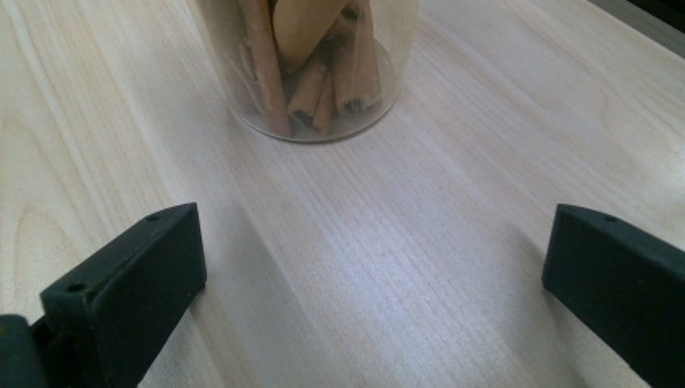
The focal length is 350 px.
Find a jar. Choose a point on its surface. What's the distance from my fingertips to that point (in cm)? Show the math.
Where the fingertips would meet: at (369, 214), depth ≈ 11.2 cm
Jar: at (310, 55), depth ≈ 9.4 cm
Forward = object depth - fingertip depth = 9.4 - 11.2 = -1.8 cm
Right of the fingertips ≈ -1.7 cm
Down from the fingertips ≈ -4.3 cm
Distance = √(forward² + right² + down²) = √((-1.8)² + (-1.7)² + (-4.3)²) = 5.0 cm
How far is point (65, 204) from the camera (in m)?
0.11
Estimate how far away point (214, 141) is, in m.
0.12
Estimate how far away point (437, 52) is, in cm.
13.6
